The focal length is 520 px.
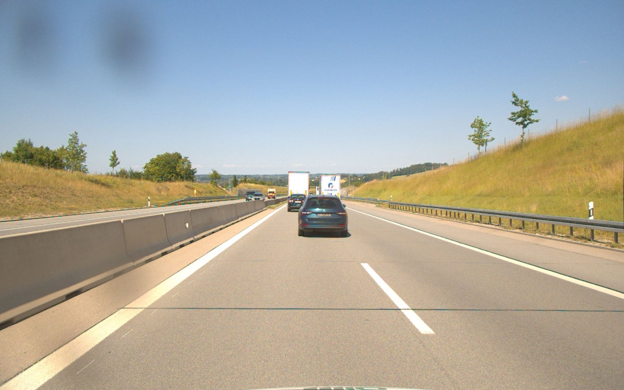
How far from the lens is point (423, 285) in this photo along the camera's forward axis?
8.95 meters

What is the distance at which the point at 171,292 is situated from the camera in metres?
8.11

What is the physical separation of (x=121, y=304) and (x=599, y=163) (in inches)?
1059

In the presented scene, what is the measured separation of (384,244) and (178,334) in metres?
10.9

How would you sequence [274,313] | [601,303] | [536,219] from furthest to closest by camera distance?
[536,219] > [601,303] > [274,313]

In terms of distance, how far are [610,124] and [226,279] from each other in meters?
32.8

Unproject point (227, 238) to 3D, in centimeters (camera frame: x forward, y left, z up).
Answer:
(1827, 312, -154)

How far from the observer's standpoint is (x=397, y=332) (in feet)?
19.4

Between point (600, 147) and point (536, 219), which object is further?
point (600, 147)

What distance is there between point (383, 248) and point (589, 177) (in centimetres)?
1581

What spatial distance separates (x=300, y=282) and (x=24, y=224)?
23.7 m

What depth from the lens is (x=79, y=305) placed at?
7.42 meters

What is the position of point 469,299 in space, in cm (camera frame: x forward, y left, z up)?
(774, -225, -152)

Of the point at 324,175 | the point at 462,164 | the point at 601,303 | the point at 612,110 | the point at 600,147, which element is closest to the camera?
the point at 601,303

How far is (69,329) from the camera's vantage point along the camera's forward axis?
19.7 ft

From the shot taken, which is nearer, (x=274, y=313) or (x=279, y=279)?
(x=274, y=313)

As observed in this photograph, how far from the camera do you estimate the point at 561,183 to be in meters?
28.2

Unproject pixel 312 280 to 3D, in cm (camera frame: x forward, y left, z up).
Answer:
(937, 8, -151)

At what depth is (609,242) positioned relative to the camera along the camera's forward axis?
634 inches

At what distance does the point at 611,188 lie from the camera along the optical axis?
2230cm

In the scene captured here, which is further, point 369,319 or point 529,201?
point 529,201

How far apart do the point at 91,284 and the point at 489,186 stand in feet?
107

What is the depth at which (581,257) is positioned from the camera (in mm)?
13182
